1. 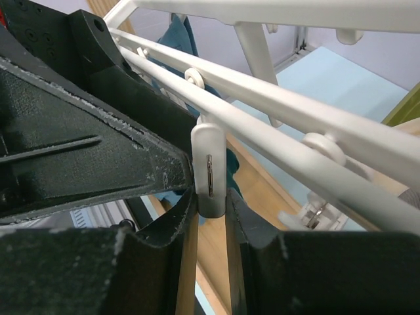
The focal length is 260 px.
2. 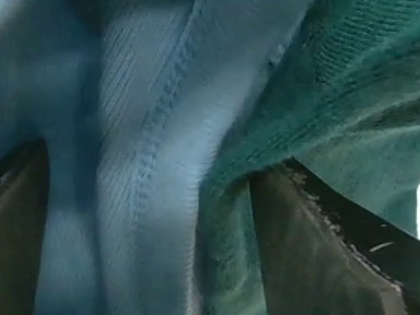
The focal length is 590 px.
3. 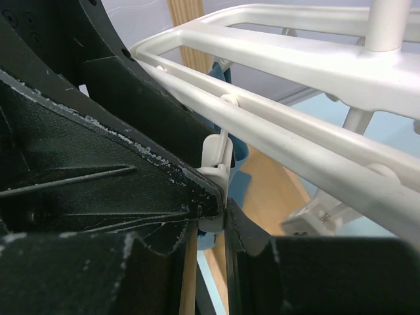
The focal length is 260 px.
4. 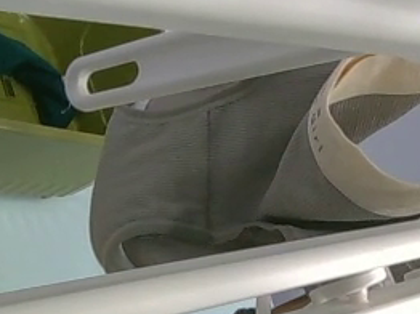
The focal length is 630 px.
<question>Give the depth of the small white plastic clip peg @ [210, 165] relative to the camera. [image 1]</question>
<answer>12.5 cm from the camera.</answer>
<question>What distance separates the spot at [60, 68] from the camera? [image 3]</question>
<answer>Estimated at 14.1 cm.</answer>
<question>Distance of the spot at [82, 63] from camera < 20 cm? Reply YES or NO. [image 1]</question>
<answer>YES</answer>
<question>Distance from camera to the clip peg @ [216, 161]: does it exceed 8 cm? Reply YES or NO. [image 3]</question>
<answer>YES</answer>
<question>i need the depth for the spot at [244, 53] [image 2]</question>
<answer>Close to 11.5 cm.</answer>
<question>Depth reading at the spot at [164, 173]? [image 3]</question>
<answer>Its depth is about 10.6 cm.</answer>
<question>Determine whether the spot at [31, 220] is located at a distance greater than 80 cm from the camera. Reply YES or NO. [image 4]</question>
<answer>NO</answer>
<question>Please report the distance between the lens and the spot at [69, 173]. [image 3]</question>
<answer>About 10.9 cm.</answer>
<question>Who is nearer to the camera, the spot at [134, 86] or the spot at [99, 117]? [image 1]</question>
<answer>Looks like the spot at [99, 117].</answer>
